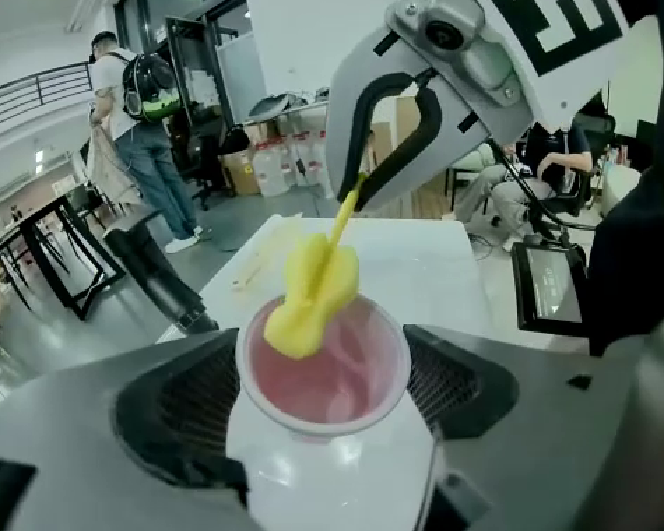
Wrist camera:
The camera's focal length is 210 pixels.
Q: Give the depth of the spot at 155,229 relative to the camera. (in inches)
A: 69.3 inches.
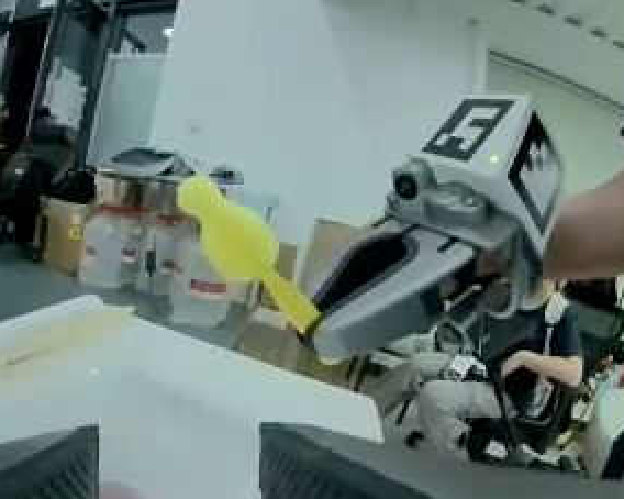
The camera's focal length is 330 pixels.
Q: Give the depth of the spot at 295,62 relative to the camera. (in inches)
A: 93.2 inches.
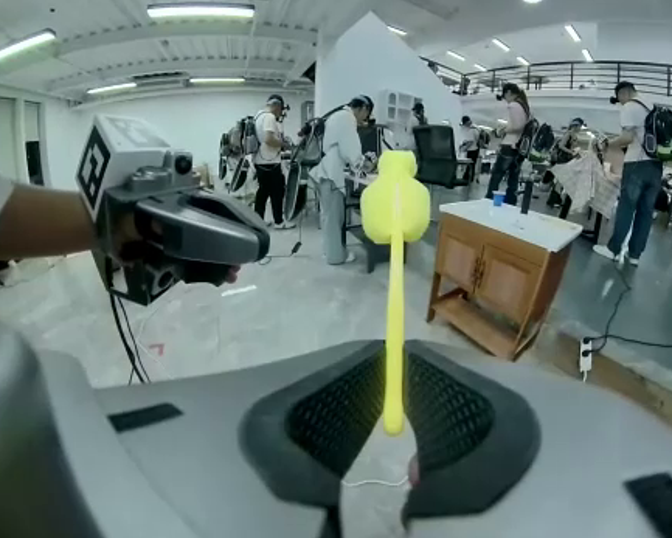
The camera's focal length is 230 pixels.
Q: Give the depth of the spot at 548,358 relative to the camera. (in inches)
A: 33.7 inches.
